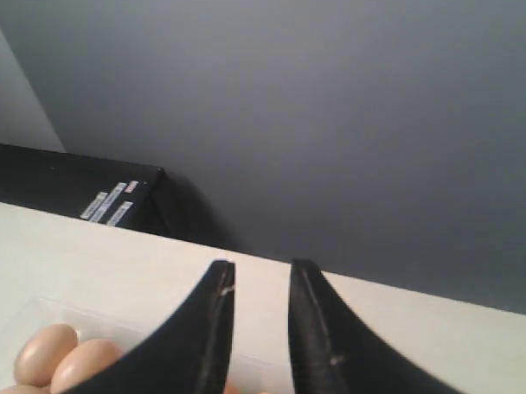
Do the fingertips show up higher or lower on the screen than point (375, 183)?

Lower.

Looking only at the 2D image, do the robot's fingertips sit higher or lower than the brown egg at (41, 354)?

Higher.

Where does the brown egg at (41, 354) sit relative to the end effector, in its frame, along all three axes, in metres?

Left: 0.186 m, down: 0.194 m, forward: 0.186 m.

